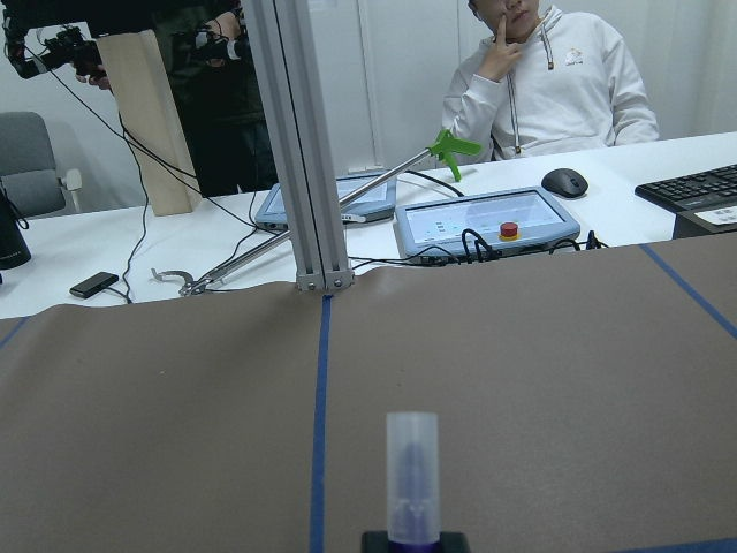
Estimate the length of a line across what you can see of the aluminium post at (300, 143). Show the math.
Actual span ≈ 6.1 cm
Edges: (271, 149), (328, 138)
Span in the image = √((328 - 271)² + (149 - 138)²) = 58 px
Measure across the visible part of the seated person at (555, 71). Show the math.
Actual span ≈ 52.3 cm
Edges: (449, 84), (635, 63)
Span in the image = √((635 - 449)² + (84 - 63)²) = 187 px
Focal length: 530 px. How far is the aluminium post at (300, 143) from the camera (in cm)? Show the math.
Depth = focal length · actual span / span in the image = 530 · 6.1 / 58 = 55.7 cm
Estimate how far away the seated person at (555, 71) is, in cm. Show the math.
Depth = focal length · actual span / span in the image = 530 · 52.3 / 187 = 148.2 cm
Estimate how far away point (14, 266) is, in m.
1.092
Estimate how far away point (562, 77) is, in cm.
149.3
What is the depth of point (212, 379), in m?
0.537
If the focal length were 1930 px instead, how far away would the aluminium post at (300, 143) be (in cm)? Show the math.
Depth = focal length · actual span / span in the image = 1930 · 6.1 / 58 = 203.0 cm
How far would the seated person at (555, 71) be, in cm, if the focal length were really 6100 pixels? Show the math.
Depth = focal length · actual span / span in the image = 6100 · 52.3 / 187 = 1706.0 cm
